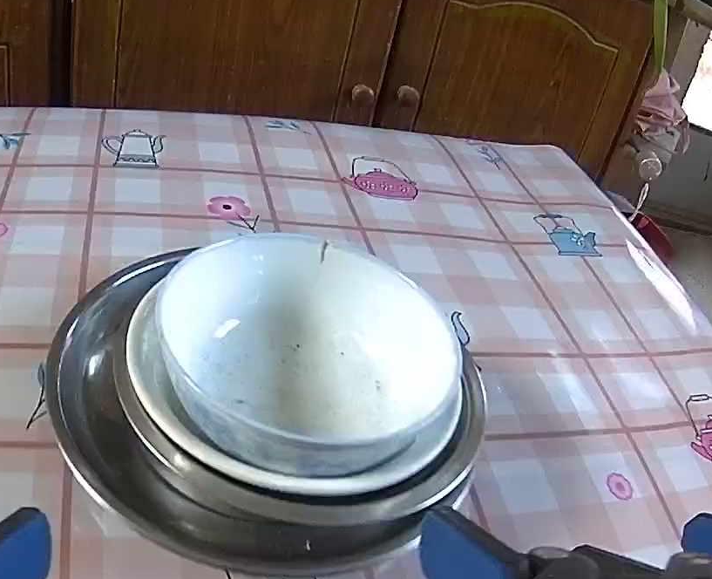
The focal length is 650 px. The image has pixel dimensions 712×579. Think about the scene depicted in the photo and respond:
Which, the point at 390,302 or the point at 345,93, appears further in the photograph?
the point at 345,93

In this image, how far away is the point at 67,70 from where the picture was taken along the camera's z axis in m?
0.60

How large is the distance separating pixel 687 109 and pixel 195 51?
53.14 inches

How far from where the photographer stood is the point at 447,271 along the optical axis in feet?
1.36

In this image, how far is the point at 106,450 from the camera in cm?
22.2

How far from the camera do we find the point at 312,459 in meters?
0.20

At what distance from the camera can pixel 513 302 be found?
0.41 m

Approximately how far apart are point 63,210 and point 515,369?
0.925 ft

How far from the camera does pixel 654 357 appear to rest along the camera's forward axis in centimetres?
40.2

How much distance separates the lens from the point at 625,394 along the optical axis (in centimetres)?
36.5

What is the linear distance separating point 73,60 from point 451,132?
41.8 centimetres

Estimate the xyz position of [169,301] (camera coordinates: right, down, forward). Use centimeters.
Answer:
(-6.7, 0.4, 22.7)

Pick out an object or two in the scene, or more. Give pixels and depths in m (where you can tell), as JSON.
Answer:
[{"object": "white bowl", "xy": [311, 357]}, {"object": "steel dish", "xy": [89, 399], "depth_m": 0.240}, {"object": "white plate", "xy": [152, 383], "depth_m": 0.216}]

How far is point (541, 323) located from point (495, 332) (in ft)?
0.13

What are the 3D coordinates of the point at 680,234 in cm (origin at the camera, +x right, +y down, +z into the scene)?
(88.8, -16.9, 161.3)

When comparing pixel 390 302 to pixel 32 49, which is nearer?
pixel 390 302

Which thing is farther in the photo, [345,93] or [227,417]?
[345,93]

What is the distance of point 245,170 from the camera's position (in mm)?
454
